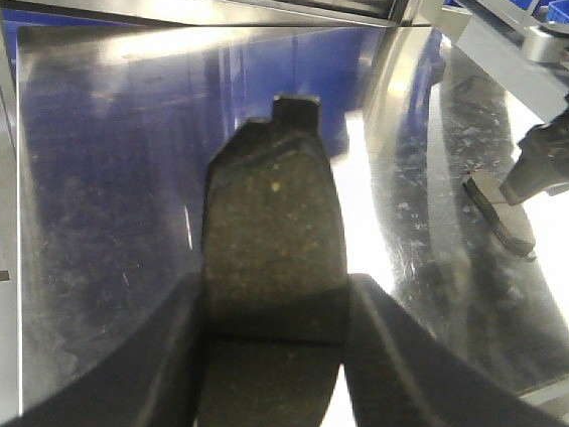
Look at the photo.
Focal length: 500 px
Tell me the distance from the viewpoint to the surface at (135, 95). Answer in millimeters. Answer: The camera sees the surface at (135, 95) at a depth of 511 millimeters.
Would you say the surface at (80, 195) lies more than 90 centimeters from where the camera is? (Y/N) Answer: N.
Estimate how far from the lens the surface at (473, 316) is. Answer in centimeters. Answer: Seen from the camera, the surface at (473, 316) lies at a depth of 40.4 centimeters.
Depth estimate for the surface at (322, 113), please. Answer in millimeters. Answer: The distance between the lens and the surface at (322, 113) is 560 millimeters.
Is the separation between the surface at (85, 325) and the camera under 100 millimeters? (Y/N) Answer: N.
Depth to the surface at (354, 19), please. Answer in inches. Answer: From where the picture was taken, the surface at (354, 19) is about 29.6 inches away.
